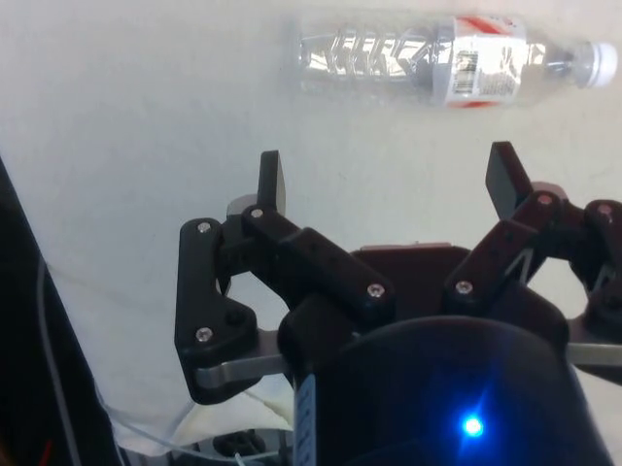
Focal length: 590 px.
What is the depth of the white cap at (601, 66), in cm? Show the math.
Physical size ≈ 3.0 cm
Opposite edges: (599, 86), (605, 43)
Apparent size = √((605 - 599)² + (86 - 43)²) = 43 px
Distance from the camera = focal length × physical size / apparent size = 590 × 3.0 / 43 = 41.2 cm
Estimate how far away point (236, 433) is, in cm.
78.1
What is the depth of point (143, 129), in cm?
50.9
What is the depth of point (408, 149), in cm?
51.4
